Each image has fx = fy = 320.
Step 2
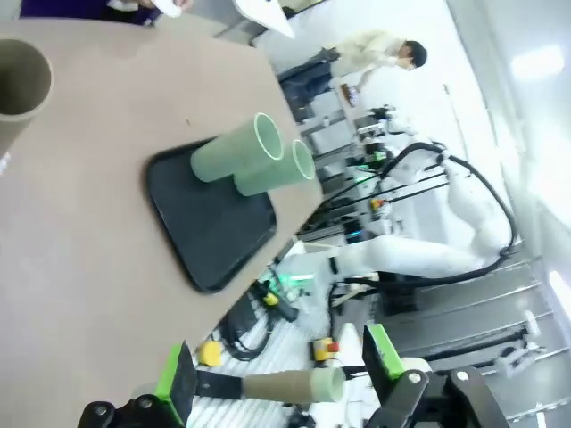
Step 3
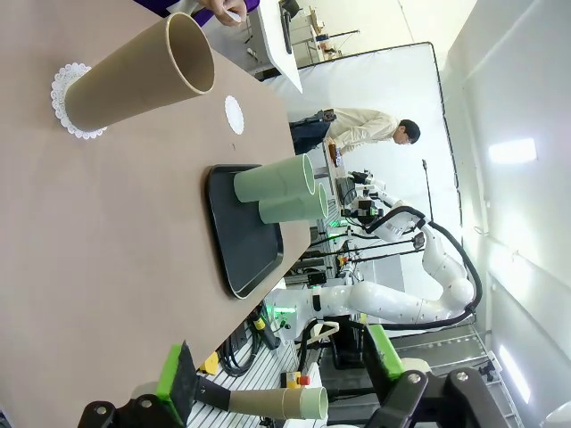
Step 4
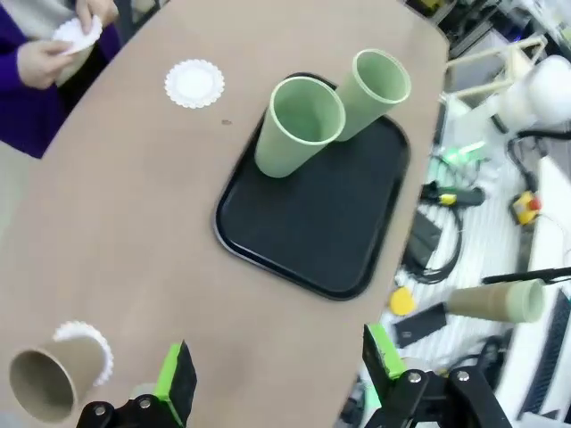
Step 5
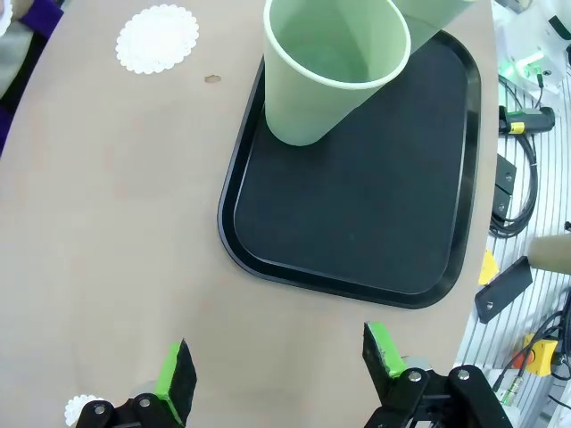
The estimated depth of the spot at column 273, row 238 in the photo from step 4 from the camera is 18.4 in.
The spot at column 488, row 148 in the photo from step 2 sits 117.1 in from the camera.
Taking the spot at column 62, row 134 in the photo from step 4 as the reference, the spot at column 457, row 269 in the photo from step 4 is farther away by 12.8 in.
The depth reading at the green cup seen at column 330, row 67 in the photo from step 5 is 9.9 in.
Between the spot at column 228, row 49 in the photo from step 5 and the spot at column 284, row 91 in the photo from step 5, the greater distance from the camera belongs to the spot at column 228, row 49 in the photo from step 5.
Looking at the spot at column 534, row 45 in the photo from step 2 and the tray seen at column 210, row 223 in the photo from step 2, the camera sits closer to the tray seen at column 210, row 223 in the photo from step 2.
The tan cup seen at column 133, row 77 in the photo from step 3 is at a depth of 9.5 in.
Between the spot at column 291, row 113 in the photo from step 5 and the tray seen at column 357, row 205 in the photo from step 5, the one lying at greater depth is the tray seen at column 357, row 205 in the photo from step 5.
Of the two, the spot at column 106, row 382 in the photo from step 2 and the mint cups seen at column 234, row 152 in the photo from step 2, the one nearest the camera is the spot at column 106, row 382 in the photo from step 2.
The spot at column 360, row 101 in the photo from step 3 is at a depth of 134.3 in.
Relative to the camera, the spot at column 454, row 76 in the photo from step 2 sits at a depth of 110.6 in.
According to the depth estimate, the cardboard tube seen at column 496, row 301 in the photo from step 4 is 21.1 in from the camera.
